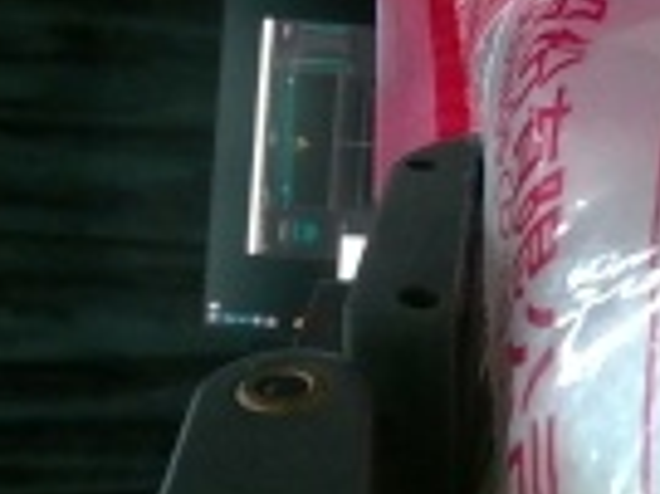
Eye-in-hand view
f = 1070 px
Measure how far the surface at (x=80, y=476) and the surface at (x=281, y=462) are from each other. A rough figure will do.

approx. 2.5 metres

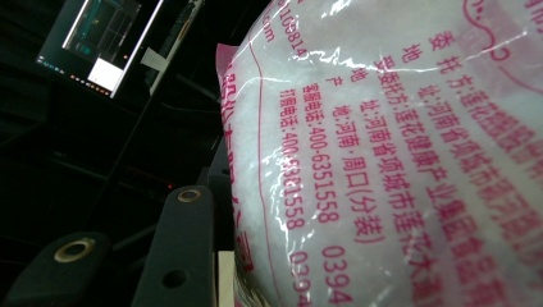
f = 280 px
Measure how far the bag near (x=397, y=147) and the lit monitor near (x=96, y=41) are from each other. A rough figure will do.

approx. 1.8 metres

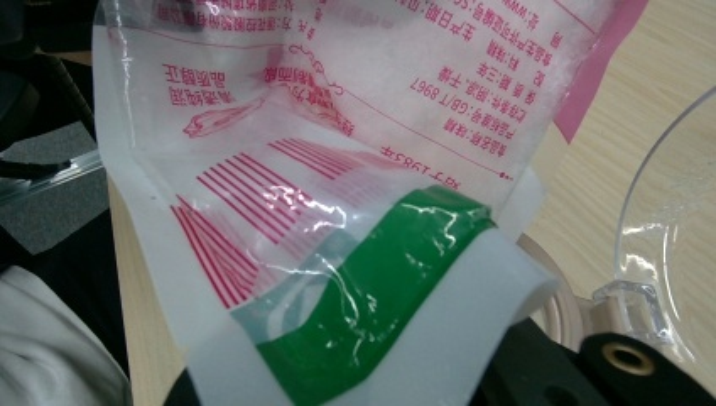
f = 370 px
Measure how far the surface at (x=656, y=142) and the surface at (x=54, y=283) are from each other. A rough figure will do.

approx. 0.5 metres

